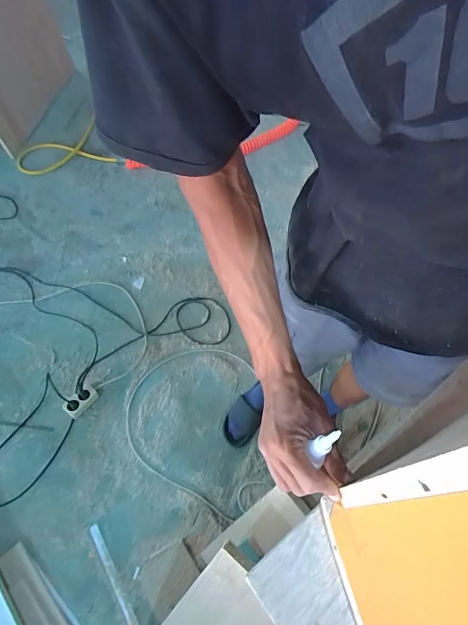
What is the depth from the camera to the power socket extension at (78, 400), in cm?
122.1
